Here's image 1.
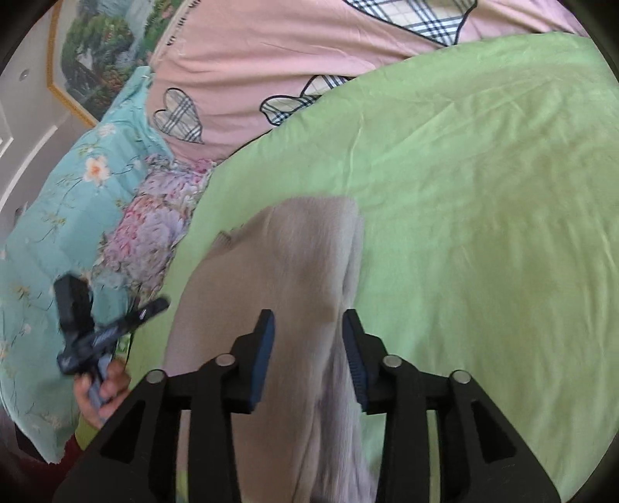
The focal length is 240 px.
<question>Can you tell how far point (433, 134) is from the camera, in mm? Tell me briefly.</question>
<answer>Somewhere near 210 mm.</answer>
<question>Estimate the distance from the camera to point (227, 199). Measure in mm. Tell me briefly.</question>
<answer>455 mm, roughly.</answer>
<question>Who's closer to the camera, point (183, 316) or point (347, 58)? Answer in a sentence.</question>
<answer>It looks like point (183, 316) is nearer.</answer>
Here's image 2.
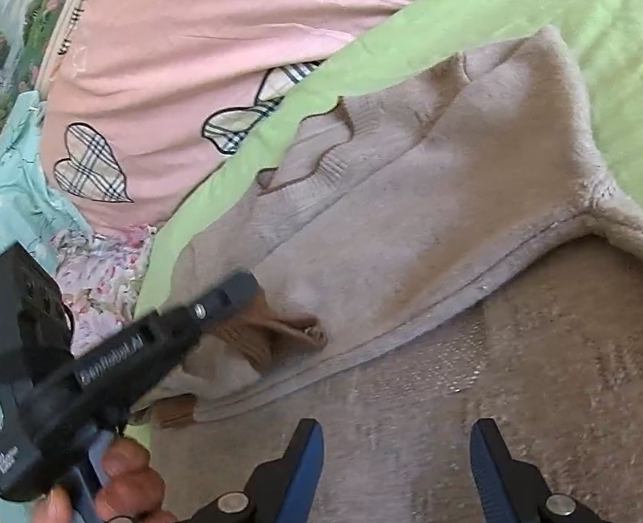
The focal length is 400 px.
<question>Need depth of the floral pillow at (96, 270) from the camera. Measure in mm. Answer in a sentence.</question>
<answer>I'd estimate 697 mm.</answer>
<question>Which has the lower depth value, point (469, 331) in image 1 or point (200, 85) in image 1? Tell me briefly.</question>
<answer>Going with point (469, 331) in image 1.</answer>
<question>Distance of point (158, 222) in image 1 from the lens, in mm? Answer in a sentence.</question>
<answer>I'd say 555 mm.</answer>
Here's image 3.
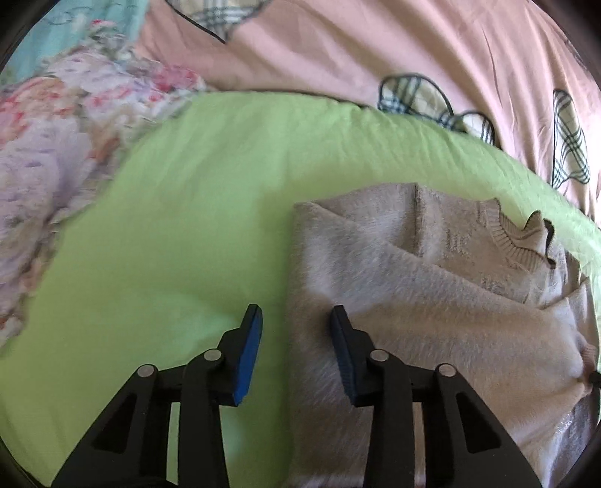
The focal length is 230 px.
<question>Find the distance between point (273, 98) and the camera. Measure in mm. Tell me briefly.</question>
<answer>Close to 229 mm.</answer>
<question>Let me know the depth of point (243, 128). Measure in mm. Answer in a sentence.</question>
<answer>That's 201 mm.</answer>
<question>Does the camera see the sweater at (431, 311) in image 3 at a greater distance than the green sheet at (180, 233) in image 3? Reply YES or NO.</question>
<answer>NO.</answer>
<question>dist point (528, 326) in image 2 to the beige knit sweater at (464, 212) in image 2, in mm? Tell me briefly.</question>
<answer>Roughly 83 mm in a straight line.</answer>
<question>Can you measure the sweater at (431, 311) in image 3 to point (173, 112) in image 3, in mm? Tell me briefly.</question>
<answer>Somewhere around 336 mm.</answer>
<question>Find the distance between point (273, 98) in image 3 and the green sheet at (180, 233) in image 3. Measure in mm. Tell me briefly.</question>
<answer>roughly 195 mm</answer>
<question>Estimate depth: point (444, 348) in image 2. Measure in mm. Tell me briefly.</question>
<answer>Roughly 181 mm from the viewpoint.</answer>
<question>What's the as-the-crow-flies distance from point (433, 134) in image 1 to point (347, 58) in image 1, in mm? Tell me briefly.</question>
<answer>Best guess: 222 mm.</answer>
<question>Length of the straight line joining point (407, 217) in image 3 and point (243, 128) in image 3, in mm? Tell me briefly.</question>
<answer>Around 170 mm.</answer>
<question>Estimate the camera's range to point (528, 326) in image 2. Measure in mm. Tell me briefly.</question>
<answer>Close to 147 mm.</answer>
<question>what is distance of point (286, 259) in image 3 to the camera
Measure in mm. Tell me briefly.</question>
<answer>Maybe 141 mm.</answer>
